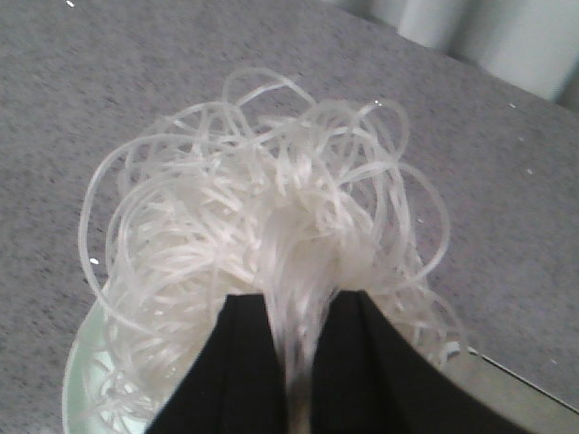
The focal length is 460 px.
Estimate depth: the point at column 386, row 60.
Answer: approximately 19.3 in
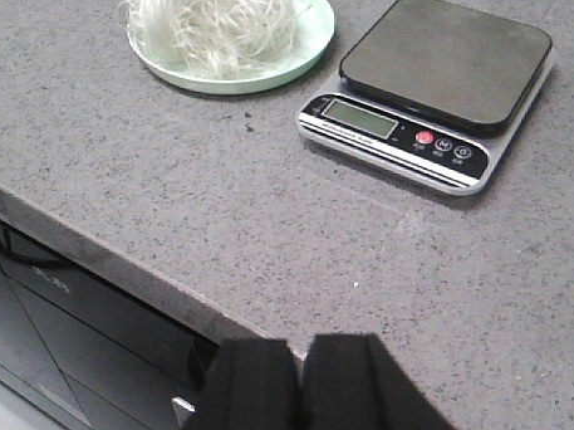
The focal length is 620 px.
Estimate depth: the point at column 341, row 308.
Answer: approximately 14.8 in
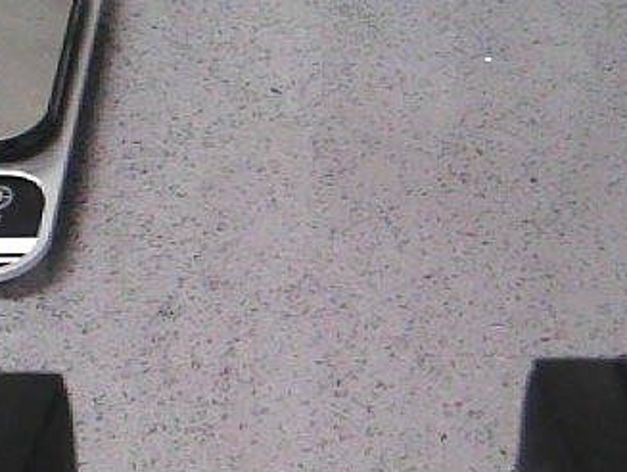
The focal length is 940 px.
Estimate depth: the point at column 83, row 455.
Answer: approximately 13.0 in
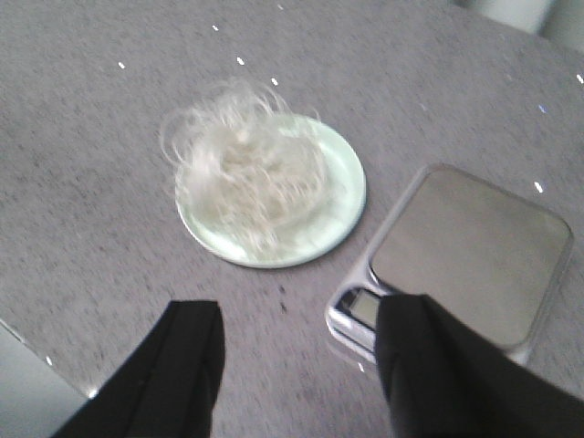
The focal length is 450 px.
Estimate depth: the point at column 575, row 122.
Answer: approximately 19.9 in
